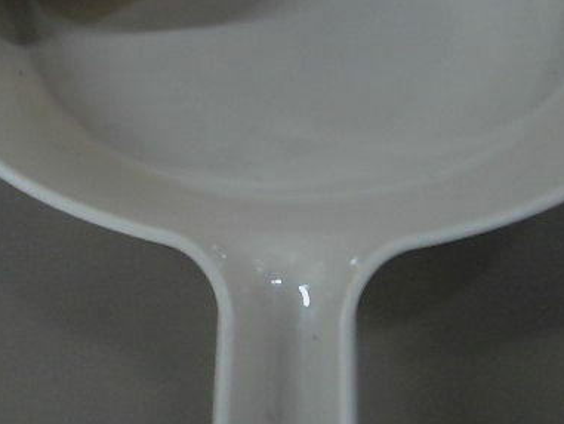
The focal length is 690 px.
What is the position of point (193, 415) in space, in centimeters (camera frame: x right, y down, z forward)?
(-2.8, 6.3, 21.6)

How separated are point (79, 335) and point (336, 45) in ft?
0.400

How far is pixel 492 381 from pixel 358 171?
7.6cm

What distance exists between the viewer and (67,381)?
0.712 ft

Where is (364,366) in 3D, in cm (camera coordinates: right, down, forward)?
(2.5, 4.8, 21.6)

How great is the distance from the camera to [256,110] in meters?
0.214

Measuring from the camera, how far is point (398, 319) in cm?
21.5

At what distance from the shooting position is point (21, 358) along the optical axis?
0.714ft

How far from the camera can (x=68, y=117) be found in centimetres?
21.2

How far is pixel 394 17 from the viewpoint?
21.3 centimetres

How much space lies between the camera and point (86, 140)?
211 mm

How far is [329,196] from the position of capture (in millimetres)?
212

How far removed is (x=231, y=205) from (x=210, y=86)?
3.8 centimetres

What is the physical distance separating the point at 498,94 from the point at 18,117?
0.145 m

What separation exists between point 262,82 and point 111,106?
4.8 cm

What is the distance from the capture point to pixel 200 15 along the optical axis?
21.4 centimetres

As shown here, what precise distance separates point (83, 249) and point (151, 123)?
0.045 meters

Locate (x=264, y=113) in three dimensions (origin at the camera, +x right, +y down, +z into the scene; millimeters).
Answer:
(-6, -31, 214)
